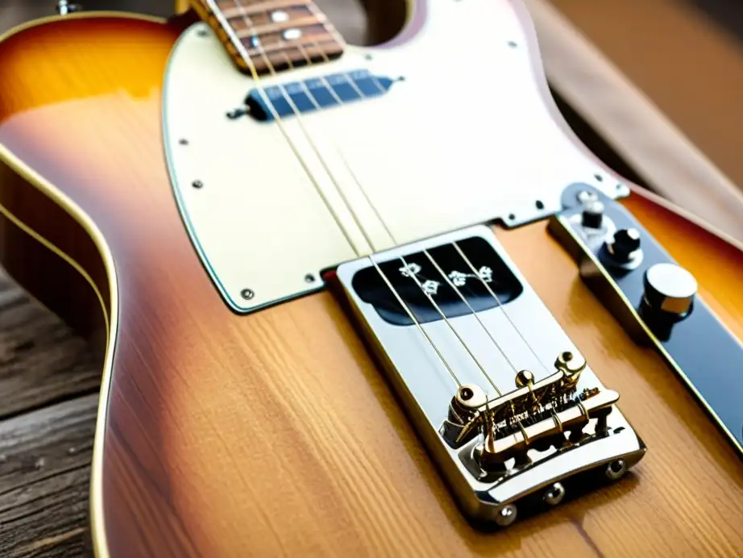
Please give distance of the spot at <621, 366> from the chrome bridge plate at <487, 375>. In cm, please. Just the number. 4.9
Roughly how far is the spot at <422, 397> from the spot at <319, 448> in the actual scene (cm)? Just the number. 3.6
Between the spot at <319, 448> and the spot at <418, 227>, what's closest to the camera? spot at <319, 448>
Estimate depth: the chrome bridge plate at <487, 375>. In cm, please. Just the number. 40.6
